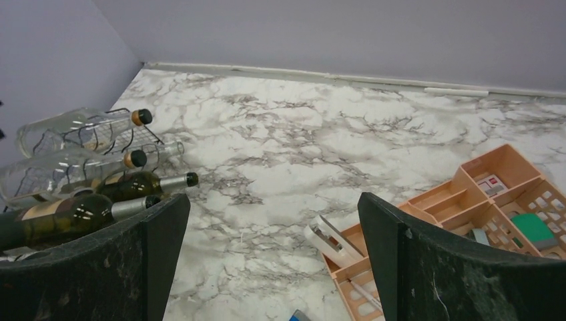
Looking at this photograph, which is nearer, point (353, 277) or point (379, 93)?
point (353, 277)

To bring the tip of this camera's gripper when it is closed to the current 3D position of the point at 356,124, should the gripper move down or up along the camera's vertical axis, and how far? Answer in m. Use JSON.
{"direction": "up", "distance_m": 0.099}

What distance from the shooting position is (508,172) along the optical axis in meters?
0.438

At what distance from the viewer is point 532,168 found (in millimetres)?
400

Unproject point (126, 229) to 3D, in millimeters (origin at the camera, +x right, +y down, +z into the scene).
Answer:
(-52, 22, 94)

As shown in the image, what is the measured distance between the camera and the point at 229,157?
2.100ft

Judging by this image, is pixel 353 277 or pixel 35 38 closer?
pixel 353 277

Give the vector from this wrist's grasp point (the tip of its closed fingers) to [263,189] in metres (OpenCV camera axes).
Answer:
(-0.037, 0.035, 0.432)

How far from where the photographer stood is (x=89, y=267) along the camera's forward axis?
0.073 m

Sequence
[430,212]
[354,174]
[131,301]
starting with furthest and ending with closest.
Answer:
[354,174] > [430,212] > [131,301]

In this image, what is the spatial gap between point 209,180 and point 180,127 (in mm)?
191

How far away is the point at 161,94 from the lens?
807mm

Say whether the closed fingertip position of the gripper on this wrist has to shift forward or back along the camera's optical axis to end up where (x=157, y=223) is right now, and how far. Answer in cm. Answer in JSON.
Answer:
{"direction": "back", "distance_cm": 3.7}

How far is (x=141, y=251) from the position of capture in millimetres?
98

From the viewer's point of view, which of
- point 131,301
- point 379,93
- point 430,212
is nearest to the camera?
point 131,301

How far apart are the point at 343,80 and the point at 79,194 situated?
581 mm

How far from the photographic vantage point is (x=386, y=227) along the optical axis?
11.1cm

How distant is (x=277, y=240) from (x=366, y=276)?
6.39 inches

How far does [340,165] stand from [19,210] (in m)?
0.549

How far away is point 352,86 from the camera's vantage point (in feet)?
2.206

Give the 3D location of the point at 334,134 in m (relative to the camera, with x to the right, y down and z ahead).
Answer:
(0.106, -0.058, 0.612)

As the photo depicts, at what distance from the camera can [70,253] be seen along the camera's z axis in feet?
0.242

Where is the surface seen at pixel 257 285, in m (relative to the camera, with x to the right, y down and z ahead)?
(-0.046, 0.207, 0.489)

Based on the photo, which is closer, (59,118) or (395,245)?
(395,245)

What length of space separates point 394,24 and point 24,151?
0.743 metres

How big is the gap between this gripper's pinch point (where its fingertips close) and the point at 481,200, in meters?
0.384

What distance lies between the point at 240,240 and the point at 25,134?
0.452 meters
